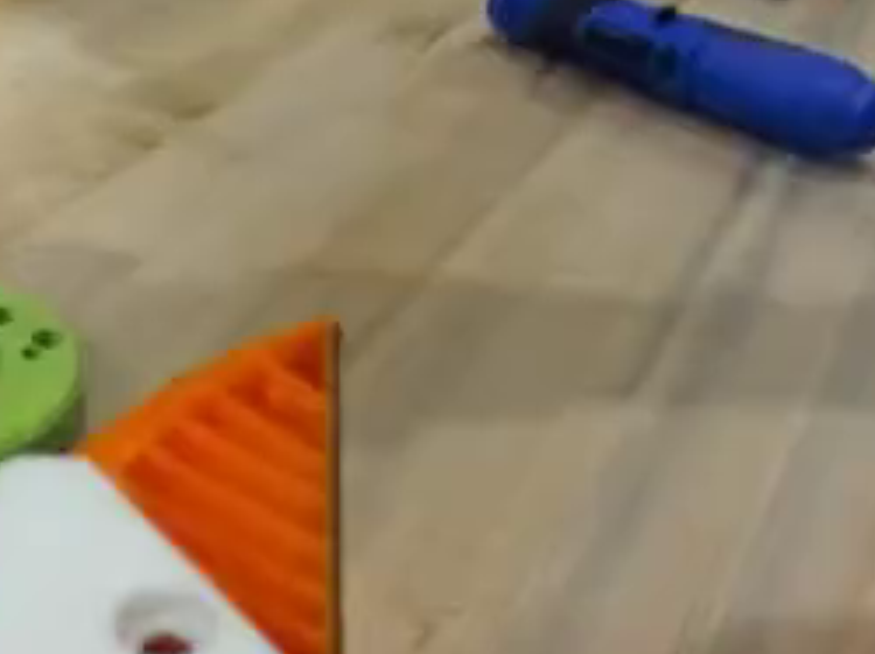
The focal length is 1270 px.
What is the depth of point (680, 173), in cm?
58.8
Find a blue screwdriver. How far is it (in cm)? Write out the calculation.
Pixel: (778, 92)
Endpoints: (696, 112), (724, 29)
Size in pixels = √((724 - 696)² + (112 - 29)²) = 88 px
Real size ≈ 4.1 cm
Distance = focal length × real size / size in pixels = 1270 × 4.1 / 88 = 59.2 cm
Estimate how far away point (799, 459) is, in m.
0.44
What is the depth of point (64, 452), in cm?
39.6
